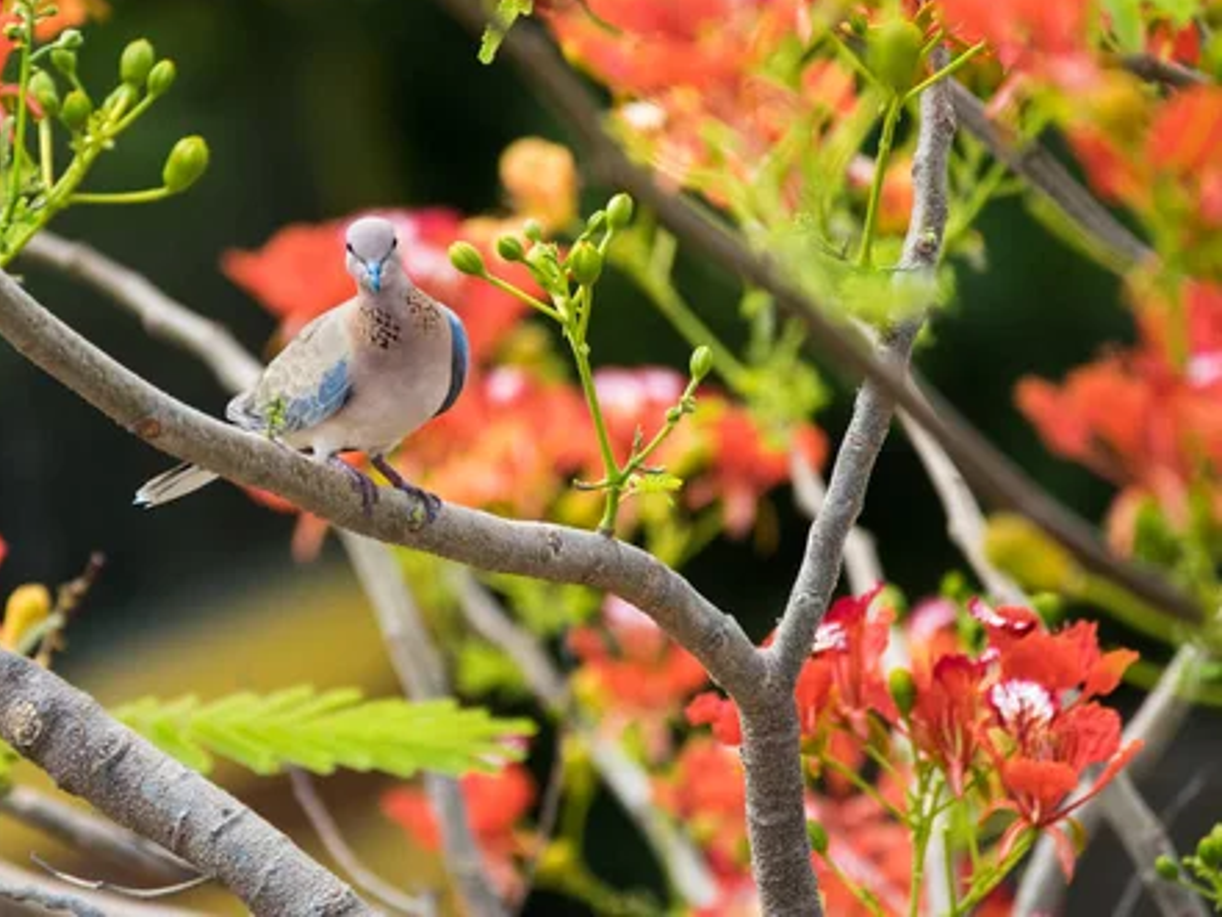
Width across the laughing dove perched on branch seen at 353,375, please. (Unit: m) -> About 0.13 metres
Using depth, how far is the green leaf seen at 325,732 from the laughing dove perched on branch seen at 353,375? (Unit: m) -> About 0.20 metres
